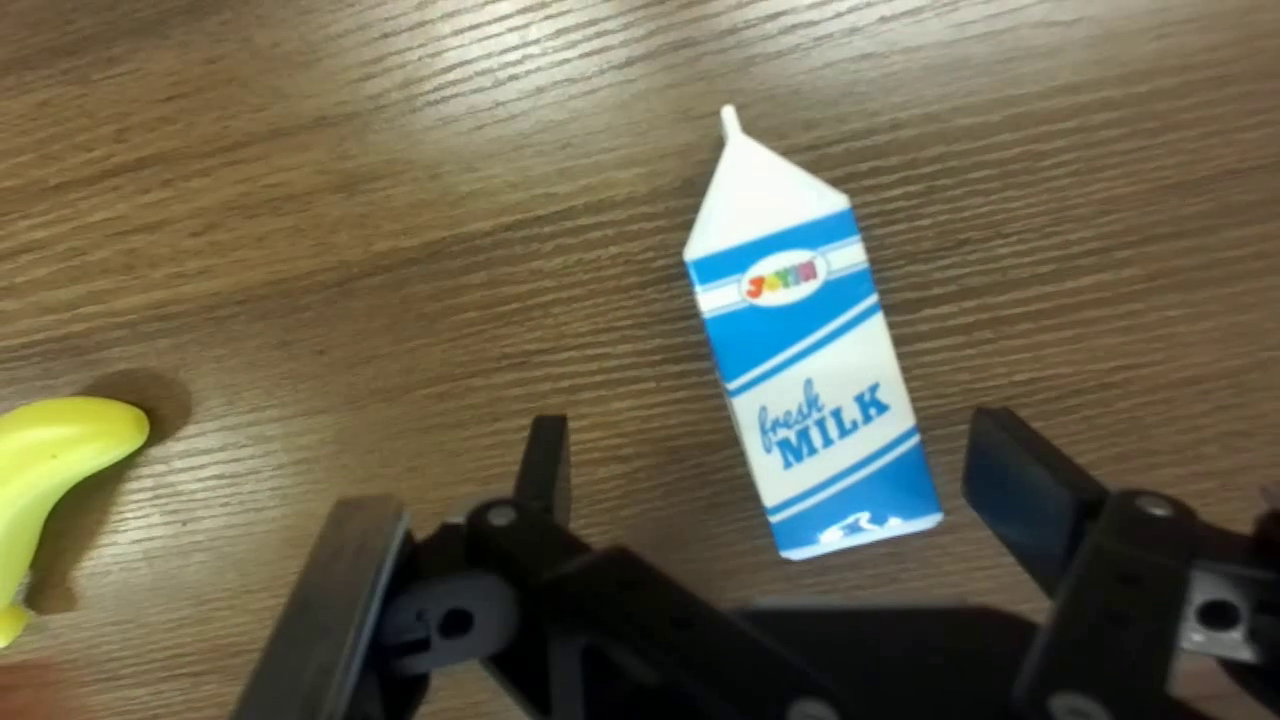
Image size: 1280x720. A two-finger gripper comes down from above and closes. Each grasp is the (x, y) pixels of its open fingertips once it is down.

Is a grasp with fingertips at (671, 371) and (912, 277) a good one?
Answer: Yes

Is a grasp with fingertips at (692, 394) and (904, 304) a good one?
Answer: Yes

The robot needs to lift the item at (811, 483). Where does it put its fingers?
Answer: [[675, 360], [906, 292]]

